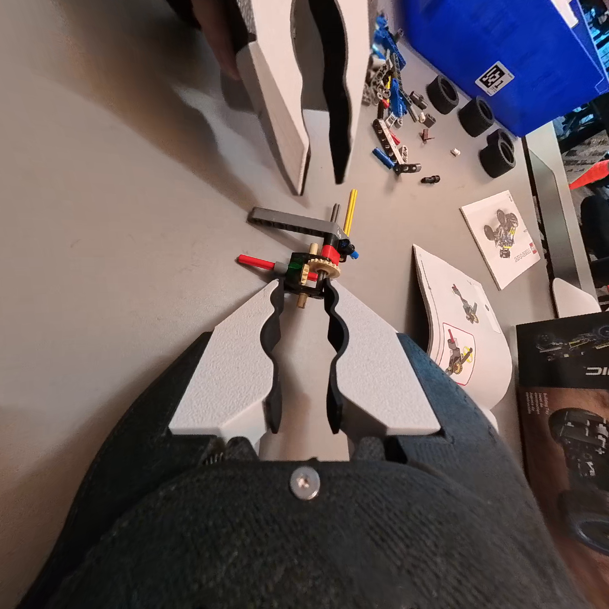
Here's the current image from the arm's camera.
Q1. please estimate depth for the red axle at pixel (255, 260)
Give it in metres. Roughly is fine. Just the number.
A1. 0.15

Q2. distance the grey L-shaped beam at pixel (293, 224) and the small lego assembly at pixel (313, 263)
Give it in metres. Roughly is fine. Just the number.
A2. 0.03

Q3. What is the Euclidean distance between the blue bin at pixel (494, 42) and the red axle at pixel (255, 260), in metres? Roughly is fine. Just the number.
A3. 0.43

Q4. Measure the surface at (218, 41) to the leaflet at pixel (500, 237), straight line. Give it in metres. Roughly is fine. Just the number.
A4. 0.35

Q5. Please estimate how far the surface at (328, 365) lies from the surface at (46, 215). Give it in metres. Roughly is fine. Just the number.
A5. 0.16

